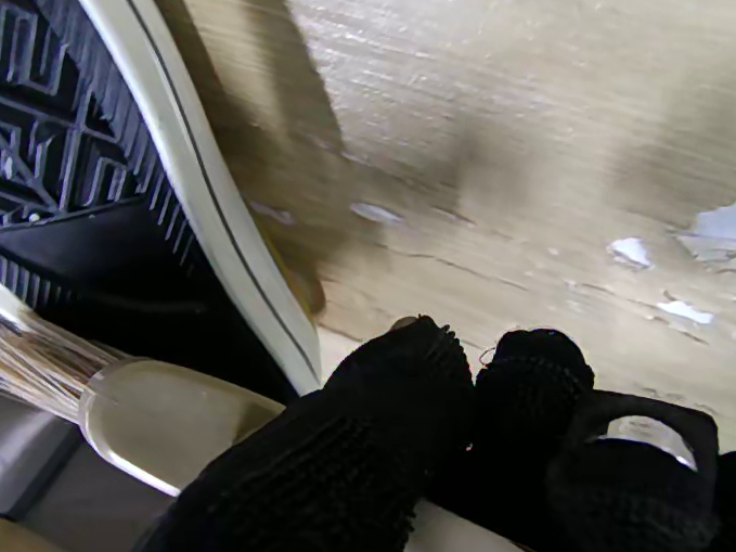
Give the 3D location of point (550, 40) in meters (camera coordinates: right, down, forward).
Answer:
(0.033, -0.041, 0.107)

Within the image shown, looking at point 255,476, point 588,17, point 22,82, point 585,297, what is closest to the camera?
point 255,476

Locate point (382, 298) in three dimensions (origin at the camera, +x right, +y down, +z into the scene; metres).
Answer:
(0.006, 0.009, 0.217)

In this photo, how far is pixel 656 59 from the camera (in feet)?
0.326

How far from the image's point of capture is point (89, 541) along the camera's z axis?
44.4 centimetres

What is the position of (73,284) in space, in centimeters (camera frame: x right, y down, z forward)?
(-7.3, 0.3, 15.7)

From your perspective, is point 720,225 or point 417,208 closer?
point 720,225

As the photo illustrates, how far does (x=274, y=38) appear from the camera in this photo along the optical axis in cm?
14.1

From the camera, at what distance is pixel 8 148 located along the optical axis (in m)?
0.132

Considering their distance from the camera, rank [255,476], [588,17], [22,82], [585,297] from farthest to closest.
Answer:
[585,297] > [22,82] > [588,17] > [255,476]

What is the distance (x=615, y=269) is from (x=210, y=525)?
4.54 inches

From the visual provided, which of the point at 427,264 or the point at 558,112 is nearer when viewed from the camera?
the point at 558,112

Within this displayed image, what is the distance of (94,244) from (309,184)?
61 millimetres

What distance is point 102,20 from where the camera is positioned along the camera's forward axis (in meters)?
0.118

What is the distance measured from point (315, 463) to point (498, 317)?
0.125 metres

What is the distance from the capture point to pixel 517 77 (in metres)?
0.116

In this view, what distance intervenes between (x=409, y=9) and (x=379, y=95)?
0.077ft

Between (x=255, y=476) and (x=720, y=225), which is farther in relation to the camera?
(x=720, y=225)

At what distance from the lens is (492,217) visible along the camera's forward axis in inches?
5.94

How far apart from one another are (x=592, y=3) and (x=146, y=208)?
10.1 centimetres

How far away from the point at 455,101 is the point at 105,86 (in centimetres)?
6.9

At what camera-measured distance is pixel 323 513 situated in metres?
0.067

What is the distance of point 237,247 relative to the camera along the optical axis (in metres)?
0.164
